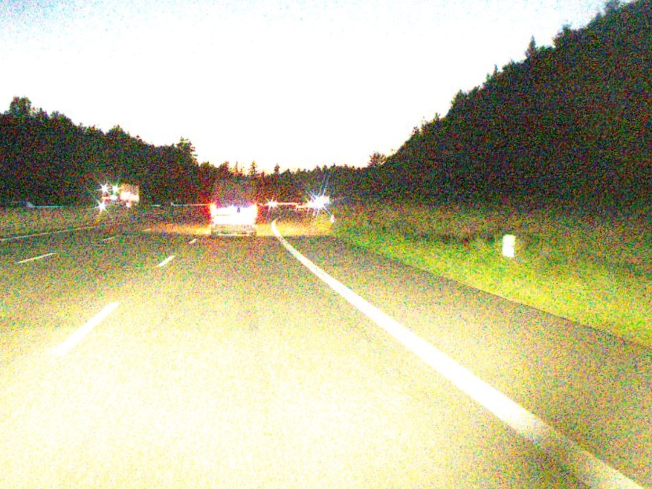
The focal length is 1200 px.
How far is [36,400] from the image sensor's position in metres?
9.39

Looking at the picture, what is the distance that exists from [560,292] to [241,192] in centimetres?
3271

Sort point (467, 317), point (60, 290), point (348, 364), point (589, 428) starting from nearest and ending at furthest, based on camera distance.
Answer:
point (589, 428) → point (348, 364) → point (467, 317) → point (60, 290)

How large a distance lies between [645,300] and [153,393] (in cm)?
832

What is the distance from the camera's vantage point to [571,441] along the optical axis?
8.16m

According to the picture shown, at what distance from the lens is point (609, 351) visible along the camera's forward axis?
44.1 feet

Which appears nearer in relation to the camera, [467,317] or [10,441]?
[10,441]

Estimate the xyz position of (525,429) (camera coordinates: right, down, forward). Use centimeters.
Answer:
(138, 123, 850)

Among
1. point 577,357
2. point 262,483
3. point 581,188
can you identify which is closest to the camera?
point 262,483

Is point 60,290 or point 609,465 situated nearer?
point 609,465

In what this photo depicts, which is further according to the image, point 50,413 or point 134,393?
point 134,393

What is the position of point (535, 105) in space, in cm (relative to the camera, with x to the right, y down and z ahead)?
(1177, -744, 6823)

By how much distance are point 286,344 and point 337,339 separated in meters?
0.83

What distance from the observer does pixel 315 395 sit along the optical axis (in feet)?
32.4

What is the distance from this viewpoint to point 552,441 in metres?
8.11

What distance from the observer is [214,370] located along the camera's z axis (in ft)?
36.9

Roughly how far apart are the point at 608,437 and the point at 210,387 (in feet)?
11.2

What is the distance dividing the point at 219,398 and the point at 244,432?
1.49 meters

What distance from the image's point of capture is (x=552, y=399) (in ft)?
32.7

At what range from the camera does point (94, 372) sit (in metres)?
10.8

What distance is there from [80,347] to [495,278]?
40.8 feet

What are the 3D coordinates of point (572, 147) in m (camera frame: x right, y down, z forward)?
(9.18, -3.46, 45.44)

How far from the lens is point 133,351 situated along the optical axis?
1251cm
